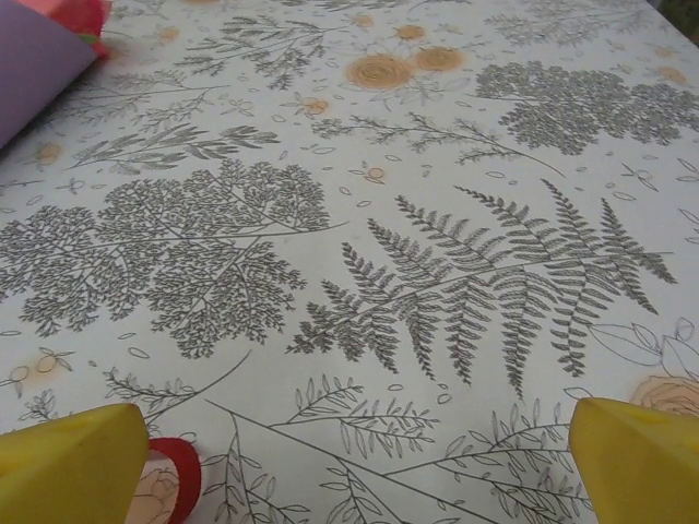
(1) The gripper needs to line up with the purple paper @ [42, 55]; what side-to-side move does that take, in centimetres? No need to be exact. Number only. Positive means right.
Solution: -16
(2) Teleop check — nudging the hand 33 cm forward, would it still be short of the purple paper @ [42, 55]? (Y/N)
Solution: N.
